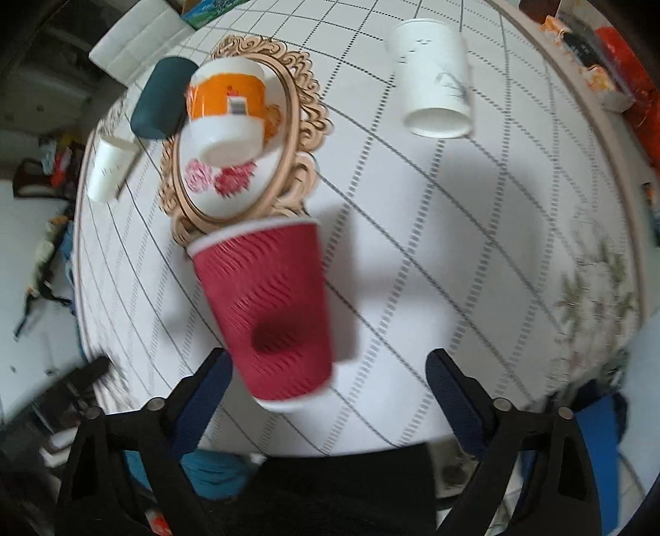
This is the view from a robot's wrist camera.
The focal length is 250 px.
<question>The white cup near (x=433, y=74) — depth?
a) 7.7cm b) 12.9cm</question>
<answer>b) 12.9cm</answer>
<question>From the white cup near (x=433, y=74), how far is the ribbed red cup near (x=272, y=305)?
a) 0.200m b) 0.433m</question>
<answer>a) 0.200m</answer>
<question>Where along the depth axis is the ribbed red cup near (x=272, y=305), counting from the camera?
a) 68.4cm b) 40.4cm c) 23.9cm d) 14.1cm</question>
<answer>d) 14.1cm</answer>
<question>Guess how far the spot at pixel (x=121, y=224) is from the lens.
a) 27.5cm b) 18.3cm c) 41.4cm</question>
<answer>a) 27.5cm</answer>
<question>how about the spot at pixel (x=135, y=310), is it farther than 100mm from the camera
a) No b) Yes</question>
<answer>b) Yes</answer>
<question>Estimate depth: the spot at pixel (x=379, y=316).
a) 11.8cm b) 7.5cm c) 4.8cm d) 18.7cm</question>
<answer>d) 18.7cm</answer>
